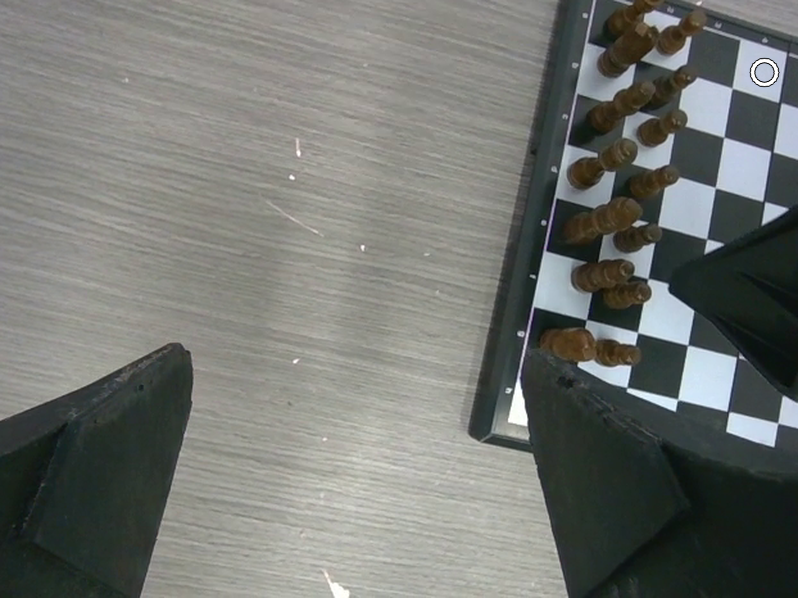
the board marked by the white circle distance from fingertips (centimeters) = 34
